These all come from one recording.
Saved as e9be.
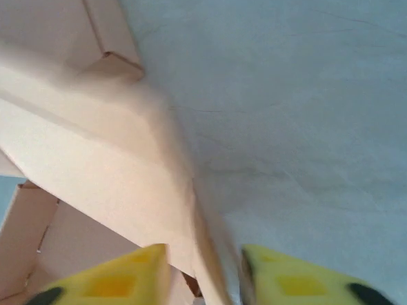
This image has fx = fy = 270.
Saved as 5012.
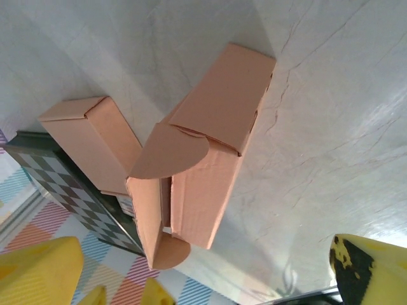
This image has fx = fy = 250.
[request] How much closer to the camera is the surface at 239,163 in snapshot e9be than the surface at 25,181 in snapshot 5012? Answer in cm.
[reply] 54.9 centimetres
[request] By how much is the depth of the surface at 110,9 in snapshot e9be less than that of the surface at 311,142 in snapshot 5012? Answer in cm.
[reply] 4.2 centimetres
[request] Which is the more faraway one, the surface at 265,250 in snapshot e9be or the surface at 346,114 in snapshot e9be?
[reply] The surface at 346,114 in snapshot e9be
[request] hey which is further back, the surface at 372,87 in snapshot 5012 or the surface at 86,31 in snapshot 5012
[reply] The surface at 86,31 in snapshot 5012
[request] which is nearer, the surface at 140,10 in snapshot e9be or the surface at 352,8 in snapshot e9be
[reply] The surface at 352,8 in snapshot e9be
